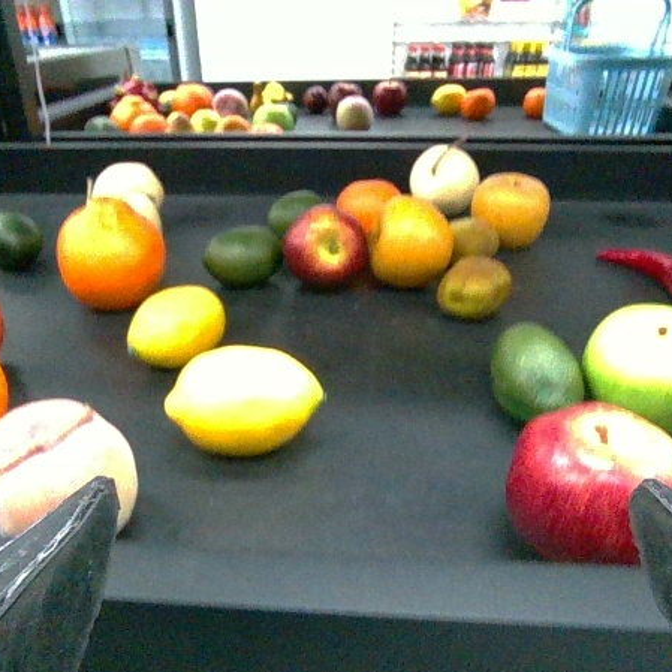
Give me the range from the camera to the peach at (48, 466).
0.270 metres
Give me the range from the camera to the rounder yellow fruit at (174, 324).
0.456 metres
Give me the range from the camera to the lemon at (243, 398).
0.354 metres
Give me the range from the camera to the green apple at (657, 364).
0.361 metres
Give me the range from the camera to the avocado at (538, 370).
0.386 metres
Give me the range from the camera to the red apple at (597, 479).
0.252 metres
